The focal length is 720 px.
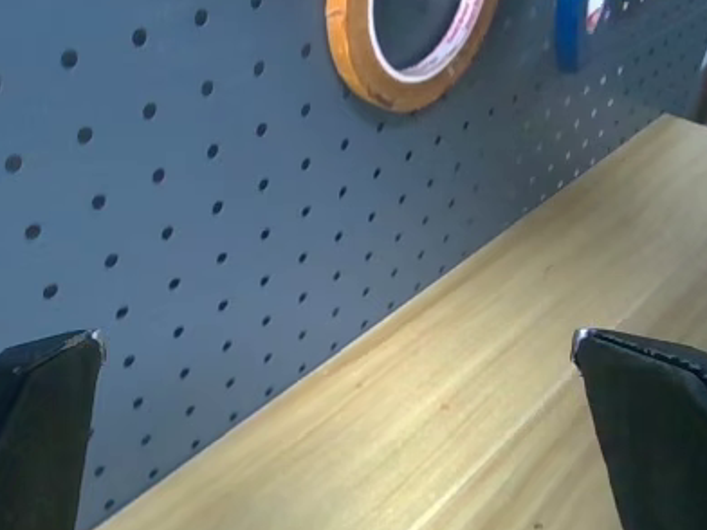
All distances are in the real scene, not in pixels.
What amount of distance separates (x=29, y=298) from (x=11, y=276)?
0.47 inches

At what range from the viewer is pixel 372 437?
0.351 m

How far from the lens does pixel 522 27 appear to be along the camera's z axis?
39.2 centimetres

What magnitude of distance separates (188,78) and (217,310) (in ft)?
0.363

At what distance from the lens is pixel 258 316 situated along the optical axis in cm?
33.9

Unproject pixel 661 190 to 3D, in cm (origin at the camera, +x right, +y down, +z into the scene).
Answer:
(22.0, -5.4, 53.5)

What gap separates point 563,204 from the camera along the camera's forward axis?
1.682 ft

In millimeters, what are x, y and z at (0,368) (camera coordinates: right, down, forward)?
(-40, 12, 76)

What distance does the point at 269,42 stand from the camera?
26.6 centimetres

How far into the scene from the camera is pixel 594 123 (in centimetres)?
53.0

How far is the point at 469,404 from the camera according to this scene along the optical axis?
37.0cm

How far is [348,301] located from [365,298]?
12 millimetres

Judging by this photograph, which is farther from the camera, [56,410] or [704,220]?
[704,220]

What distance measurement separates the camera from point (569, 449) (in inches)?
13.81

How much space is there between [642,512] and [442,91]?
0.277 meters

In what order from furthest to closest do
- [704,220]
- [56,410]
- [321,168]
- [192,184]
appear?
1. [704,220]
2. [321,168]
3. [192,184]
4. [56,410]

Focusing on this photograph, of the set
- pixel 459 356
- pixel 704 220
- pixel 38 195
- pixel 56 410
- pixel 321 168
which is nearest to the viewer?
pixel 56 410

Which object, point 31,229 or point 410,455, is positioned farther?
point 410,455

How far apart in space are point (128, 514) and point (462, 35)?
26.7cm

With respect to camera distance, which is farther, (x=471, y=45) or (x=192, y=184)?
(x=471, y=45)

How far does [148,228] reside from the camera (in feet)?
0.855

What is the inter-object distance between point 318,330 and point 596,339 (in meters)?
0.277

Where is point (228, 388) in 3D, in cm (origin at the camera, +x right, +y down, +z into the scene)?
(-6.2, 6.1, 34.3)
